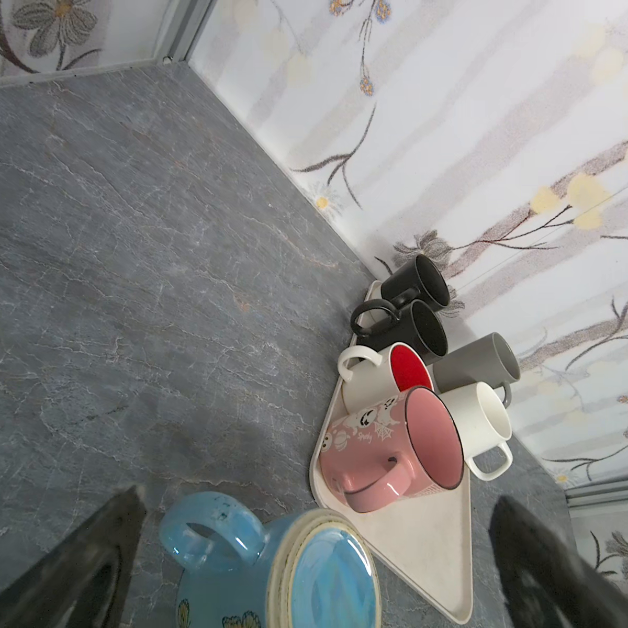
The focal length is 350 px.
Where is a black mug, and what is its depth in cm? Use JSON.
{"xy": [413, 325], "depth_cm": 43.4}
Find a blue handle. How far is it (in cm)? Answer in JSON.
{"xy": [211, 508], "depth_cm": 19.3}
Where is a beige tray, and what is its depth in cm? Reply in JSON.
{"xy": [416, 533], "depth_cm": 41.7}
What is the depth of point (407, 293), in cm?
49.2
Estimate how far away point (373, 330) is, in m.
0.482
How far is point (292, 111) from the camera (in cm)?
56.9
